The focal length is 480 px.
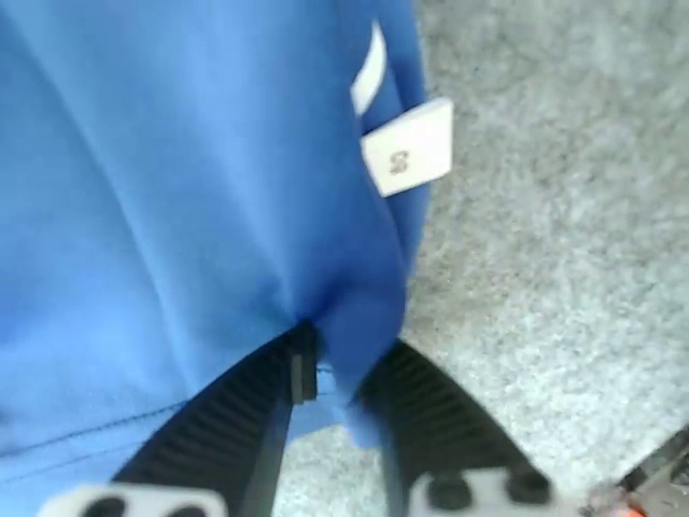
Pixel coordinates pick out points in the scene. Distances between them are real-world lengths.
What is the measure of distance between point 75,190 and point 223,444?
0.195ft

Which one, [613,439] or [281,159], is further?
[613,439]

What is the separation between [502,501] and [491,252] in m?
0.060

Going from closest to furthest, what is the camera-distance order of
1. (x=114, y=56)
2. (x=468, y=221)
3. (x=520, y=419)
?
1. (x=114, y=56)
2. (x=468, y=221)
3. (x=520, y=419)

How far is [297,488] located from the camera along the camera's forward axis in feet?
0.518

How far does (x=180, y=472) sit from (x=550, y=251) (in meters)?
0.094

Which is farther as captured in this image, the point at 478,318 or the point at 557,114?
the point at 478,318

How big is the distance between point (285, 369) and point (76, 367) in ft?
0.177

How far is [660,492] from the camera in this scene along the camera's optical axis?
0.531 feet

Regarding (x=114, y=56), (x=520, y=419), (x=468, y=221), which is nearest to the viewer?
(x=114, y=56)

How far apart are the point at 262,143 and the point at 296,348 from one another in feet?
0.160

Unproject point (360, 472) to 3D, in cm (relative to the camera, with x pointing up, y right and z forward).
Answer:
(-6.8, 0.5, 15.5)

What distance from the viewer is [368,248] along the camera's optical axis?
108 mm

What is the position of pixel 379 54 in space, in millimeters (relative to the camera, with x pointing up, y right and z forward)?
(38, 7, 90)

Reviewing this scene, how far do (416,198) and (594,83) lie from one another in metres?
0.042

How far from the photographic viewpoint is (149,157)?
98mm

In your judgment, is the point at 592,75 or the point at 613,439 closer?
the point at 592,75

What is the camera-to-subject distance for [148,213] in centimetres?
10.4

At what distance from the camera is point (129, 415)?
0.130 meters

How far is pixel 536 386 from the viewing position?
140 mm

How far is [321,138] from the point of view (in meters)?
0.097

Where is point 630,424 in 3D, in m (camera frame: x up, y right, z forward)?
(-0.051, 0.088, 0.150)

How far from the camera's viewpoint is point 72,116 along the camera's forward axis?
0.307 ft
